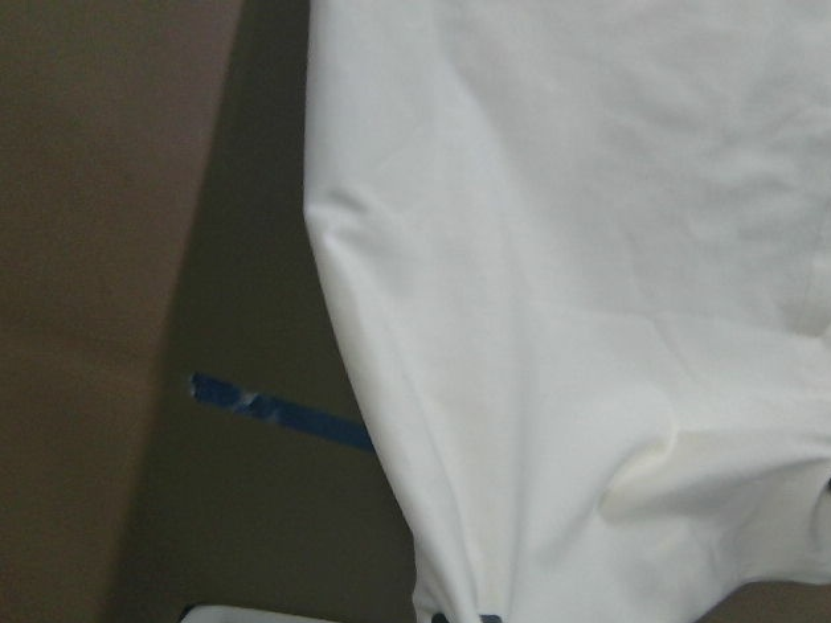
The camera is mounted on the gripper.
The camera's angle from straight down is 18°.
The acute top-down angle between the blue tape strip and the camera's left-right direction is 22°.
